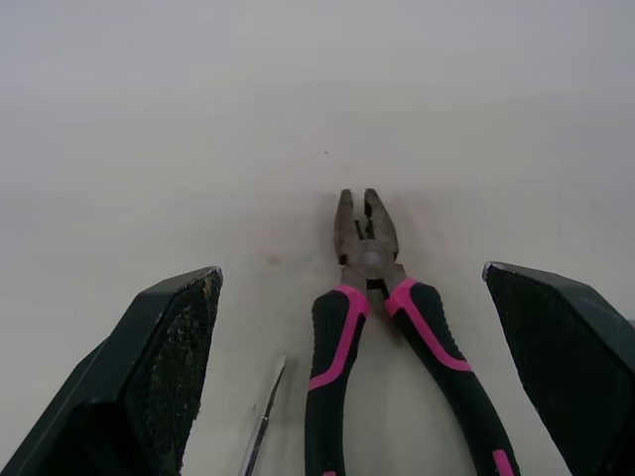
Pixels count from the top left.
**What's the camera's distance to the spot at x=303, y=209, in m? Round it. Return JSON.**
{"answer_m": 0.20}

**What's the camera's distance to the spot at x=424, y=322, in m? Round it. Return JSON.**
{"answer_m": 0.14}

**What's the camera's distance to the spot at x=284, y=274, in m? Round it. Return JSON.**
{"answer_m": 0.18}

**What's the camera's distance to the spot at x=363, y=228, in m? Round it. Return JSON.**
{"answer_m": 0.19}

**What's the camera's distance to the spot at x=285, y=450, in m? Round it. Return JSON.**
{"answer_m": 0.13}

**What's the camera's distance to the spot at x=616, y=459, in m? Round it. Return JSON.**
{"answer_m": 0.06}

